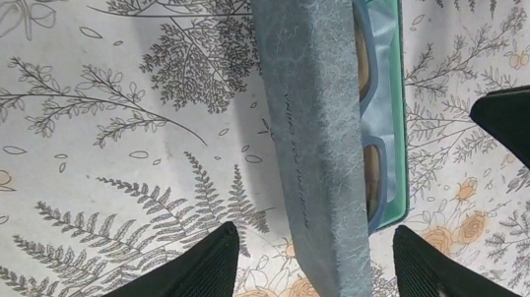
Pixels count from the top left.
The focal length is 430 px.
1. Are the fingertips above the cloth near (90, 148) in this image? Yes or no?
No
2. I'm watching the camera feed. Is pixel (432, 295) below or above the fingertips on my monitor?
Below
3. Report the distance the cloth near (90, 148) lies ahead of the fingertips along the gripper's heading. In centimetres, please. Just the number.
6
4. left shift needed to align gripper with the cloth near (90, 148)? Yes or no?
Yes
